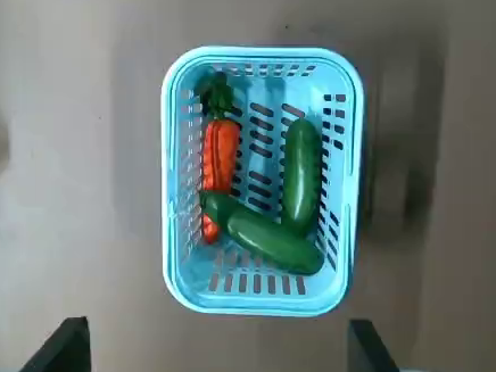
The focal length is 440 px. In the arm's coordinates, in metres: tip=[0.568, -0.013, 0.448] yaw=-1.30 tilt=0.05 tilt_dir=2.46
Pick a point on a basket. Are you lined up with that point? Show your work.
Basket: pixel (263, 180)
Going straight down, the gripper lands at: (254, 162)
Gap right in the image ≈ 0.012 m
Gap up in the image ≈ -0.025 m
Image right, in the arm's axes = (cos(yaw), sin(yaw)) = (cos(-1.30), sin(-1.30)) = (0.267, -0.964)
Image up, in the arm's axes = (-sin(yaw), cos(yaw)) = (0.964, 0.267)
Move = gap right · image right + gap up · image up = 0.012 · (0.267, -0.964) + (-0.025) · (0.964, 0.267) = (-0.021, -0.018) m
New position = tip + move = (0.568, -0.013) + (-0.021, -0.018) = (0.547, -0.031) m
Length of the move = √((-0.021)² + (-0.018)²) = 0.028 m
Lined up (within 0.02 m)? 0.028 ≥ 0.02, so no
